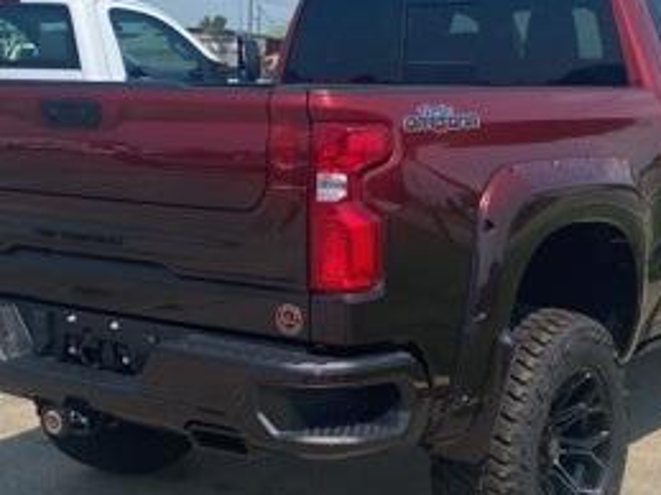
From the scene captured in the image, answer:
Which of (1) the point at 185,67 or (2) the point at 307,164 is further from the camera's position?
(1) the point at 185,67

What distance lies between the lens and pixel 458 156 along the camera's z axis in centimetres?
345

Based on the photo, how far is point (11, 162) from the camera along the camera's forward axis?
394 cm

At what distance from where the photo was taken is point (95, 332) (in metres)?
3.73

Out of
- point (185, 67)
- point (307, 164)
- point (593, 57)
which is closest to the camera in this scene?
point (307, 164)

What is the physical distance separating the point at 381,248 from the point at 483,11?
6.67ft

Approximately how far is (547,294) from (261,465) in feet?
4.97

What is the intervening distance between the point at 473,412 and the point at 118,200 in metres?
1.18

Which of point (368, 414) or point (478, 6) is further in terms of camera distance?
point (478, 6)

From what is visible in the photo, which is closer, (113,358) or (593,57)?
(113,358)

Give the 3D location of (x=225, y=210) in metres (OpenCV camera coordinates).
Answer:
(-0.28, -0.10, 3.39)

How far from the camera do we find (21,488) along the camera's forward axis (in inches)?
197

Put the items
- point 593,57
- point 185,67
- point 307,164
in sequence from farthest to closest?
1. point 185,67
2. point 593,57
3. point 307,164

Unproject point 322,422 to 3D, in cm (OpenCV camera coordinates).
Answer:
(-2, 45, 334)

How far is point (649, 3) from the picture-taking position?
15.8ft

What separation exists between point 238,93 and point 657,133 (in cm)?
181

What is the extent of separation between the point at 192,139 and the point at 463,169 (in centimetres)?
73

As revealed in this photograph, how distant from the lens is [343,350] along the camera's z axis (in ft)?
10.9

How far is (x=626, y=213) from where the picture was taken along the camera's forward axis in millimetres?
4183

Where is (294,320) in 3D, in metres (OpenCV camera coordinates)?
(-0.09, 0.19, 3.29)

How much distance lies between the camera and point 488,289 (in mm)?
3554

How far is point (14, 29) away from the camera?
9.97m

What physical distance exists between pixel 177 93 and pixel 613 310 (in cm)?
188
